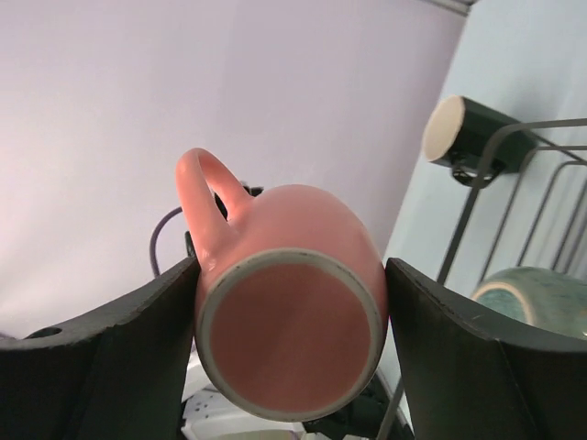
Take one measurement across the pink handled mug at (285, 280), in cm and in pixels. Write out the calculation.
Real size ≈ 6.1 cm
Endpoints: (197, 291), (382, 268)
Size in the image = √((382 - 197)² + (291 - 268)²) = 186 px
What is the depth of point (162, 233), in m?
0.802
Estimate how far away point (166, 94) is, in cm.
74.2
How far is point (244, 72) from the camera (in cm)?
74.6
